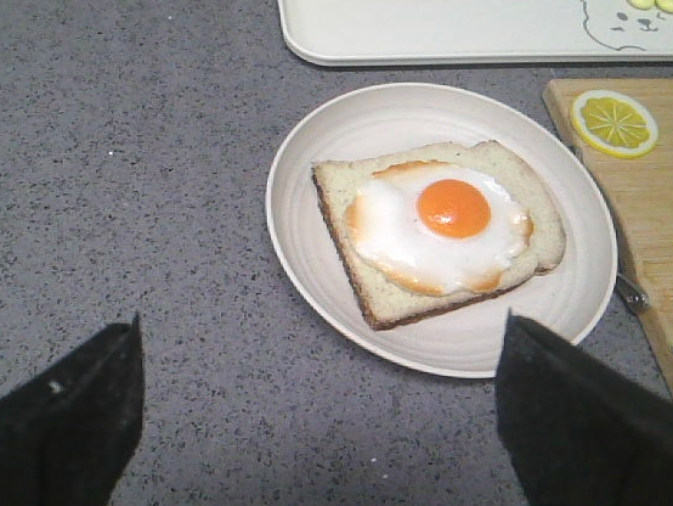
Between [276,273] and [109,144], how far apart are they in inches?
5.36

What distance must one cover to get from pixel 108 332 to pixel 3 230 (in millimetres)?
272

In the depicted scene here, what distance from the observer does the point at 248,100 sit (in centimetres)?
39.9

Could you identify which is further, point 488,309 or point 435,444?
point 488,309

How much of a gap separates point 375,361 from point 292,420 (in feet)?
0.174

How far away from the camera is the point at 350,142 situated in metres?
0.383

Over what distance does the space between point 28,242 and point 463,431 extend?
0.249m

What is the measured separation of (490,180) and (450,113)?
65 mm

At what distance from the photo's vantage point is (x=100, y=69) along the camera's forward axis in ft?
1.298

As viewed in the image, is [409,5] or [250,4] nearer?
[250,4]

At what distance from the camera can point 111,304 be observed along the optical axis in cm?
31.0

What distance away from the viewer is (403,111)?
39.4 centimetres

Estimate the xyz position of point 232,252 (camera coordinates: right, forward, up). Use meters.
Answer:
(-0.059, 0.337, 0.000)

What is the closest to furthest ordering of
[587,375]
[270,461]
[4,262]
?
1. [587,375]
2. [270,461]
3. [4,262]

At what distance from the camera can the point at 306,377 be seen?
30.5cm

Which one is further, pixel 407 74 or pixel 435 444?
pixel 407 74

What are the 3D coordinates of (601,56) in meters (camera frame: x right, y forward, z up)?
(0.208, 0.469, 0.154)

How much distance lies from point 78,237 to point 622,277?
31.0 centimetres

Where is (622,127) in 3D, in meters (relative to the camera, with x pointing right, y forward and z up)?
(0.192, 0.405, 0.085)

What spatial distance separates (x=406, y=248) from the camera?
32.3 cm

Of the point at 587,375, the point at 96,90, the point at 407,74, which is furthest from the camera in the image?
the point at 407,74

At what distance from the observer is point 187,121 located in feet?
1.254

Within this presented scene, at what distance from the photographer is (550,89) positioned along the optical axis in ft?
1.403
